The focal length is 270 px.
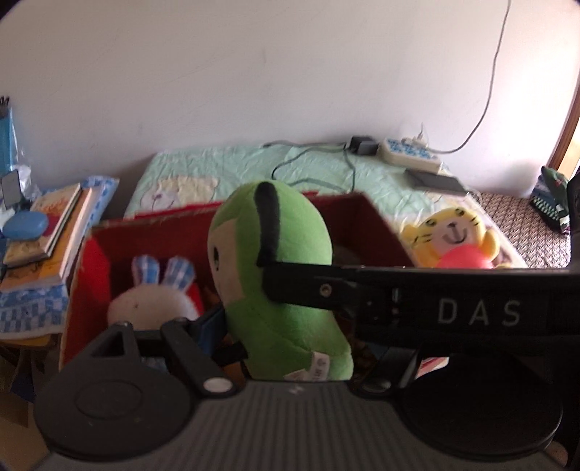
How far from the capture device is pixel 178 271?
0.252 m

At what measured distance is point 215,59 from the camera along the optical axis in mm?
459

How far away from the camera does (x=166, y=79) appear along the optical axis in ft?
1.500

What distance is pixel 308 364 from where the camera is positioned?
112 millimetres

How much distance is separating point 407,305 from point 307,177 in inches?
19.15

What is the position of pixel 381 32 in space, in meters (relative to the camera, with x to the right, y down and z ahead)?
(0.194, -0.490, 0.471)

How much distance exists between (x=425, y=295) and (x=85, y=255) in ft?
0.822

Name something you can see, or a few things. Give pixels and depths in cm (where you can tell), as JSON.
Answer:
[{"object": "green plush toy", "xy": [296, 238], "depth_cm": 12.6}, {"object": "white rabbit plush", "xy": [152, 297]}, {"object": "open red box", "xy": [87, 261], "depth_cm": 18.6}, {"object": "yellow tiger plush", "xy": [453, 232], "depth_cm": 34.3}, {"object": "power strip", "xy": [410, 154], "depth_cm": 61.4}, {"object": "phone", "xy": [435, 181], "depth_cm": 58.4}]

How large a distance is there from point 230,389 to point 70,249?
1.514ft

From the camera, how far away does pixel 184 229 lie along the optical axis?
0.242 metres

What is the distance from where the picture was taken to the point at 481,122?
69.0 centimetres

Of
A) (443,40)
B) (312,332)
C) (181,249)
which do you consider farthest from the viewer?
(443,40)

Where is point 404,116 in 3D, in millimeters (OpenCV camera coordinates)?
(288, -342, 646)

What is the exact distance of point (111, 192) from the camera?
1.602 ft

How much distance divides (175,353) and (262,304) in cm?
4.8

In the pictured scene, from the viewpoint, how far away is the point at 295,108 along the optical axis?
58.2 centimetres

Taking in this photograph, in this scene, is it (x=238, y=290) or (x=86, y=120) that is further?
(x=86, y=120)

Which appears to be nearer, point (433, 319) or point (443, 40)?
point (433, 319)
